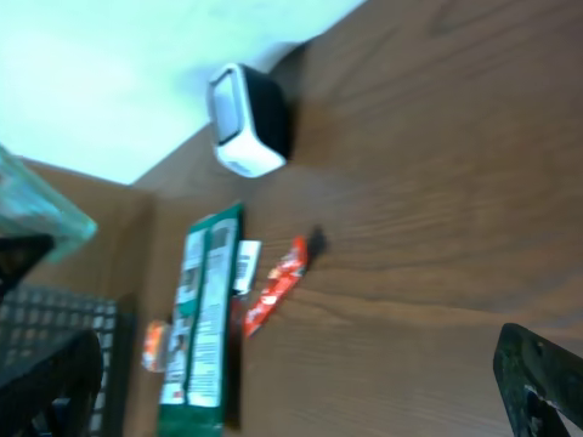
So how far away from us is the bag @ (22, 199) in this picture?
Its depth is about 387 mm.
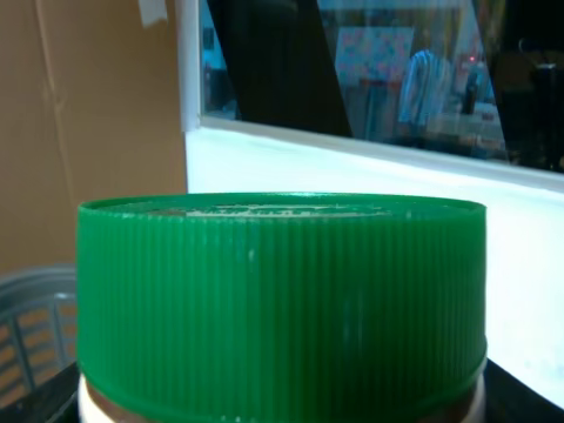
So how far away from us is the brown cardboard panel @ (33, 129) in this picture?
Its depth is about 476 mm.
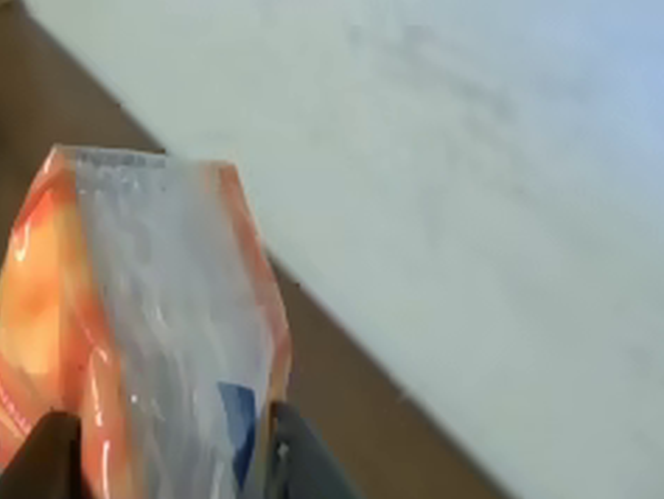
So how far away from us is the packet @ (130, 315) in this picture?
Its depth is about 89 mm.
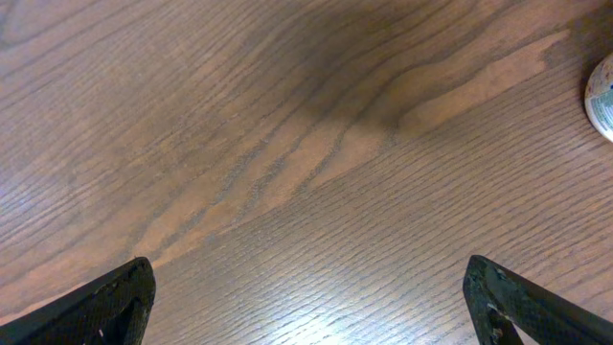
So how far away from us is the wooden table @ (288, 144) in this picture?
Its depth is about 226 mm.
